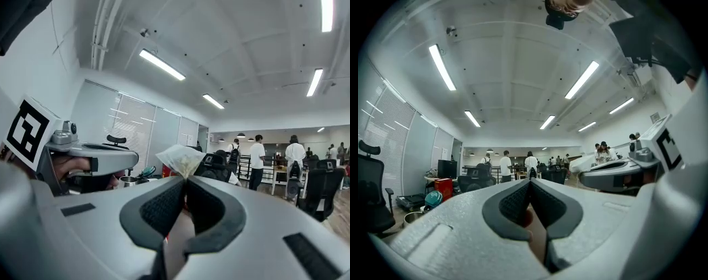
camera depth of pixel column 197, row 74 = 2.91 meters.
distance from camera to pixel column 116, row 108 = 2.55 meters.
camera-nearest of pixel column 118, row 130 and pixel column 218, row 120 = Pixel column 118, row 130.
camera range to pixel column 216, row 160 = 1.22 meters.
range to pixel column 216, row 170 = 1.35 meters.
